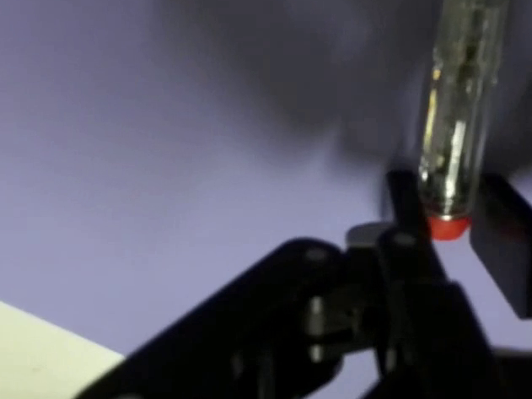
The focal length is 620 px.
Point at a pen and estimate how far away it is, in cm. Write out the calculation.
Pixel: (459, 117)
Opposite edges: (438, 33), (502, 43)
Size in the image = √((502 − 438)² + (43 − 33)²) = 65 px
Actual size ≈ 1.5 cm
Distance from the camera = focal length × actual size / size in the image = 620 × 1.5 / 65 = 14.3 cm
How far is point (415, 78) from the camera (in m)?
0.158
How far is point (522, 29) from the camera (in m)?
0.151
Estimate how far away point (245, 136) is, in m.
0.169
